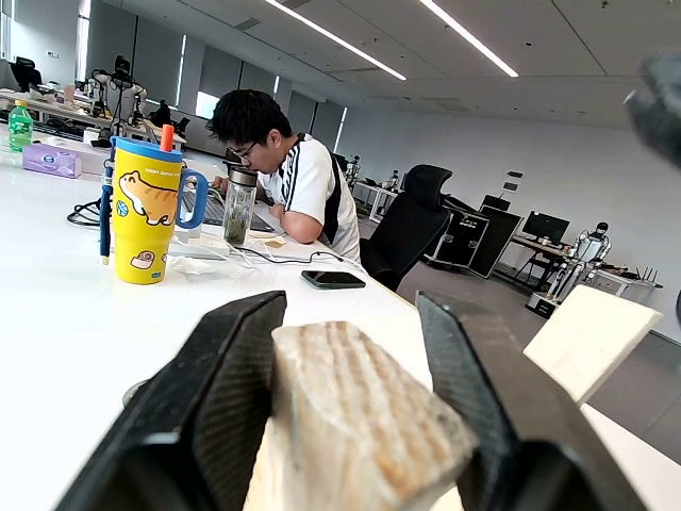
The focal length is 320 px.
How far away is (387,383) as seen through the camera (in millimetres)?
65

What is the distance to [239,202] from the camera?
0.763 meters

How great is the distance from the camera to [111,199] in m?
0.474

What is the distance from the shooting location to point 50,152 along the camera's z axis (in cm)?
89.7

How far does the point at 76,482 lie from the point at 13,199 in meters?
0.929

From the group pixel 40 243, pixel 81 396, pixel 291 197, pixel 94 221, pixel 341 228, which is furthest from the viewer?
pixel 341 228

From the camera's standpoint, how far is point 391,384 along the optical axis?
6.5 cm

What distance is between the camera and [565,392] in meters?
0.056

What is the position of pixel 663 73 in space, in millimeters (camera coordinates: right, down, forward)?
(173, -112, 171)

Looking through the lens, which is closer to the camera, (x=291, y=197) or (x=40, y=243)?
(x=40, y=243)

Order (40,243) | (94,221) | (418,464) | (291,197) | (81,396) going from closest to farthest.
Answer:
(418,464)
(81,396)
(40,243)
(94,221)
(291,197)

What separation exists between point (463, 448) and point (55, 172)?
125.0cm

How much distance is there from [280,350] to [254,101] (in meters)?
1.150

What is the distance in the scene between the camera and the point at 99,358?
34.3 cm

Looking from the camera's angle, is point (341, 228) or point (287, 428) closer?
point (287, 428)

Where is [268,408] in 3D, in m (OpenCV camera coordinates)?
(-0.019, 0.031, 0.078)

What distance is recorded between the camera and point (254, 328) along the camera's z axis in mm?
73

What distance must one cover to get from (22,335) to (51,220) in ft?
1.330

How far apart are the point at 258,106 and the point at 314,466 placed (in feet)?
3.813

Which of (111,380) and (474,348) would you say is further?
(111,380)

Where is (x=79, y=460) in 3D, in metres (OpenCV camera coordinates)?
(-0.203, 0.137, 0.242)

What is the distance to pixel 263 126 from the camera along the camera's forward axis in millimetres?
1047
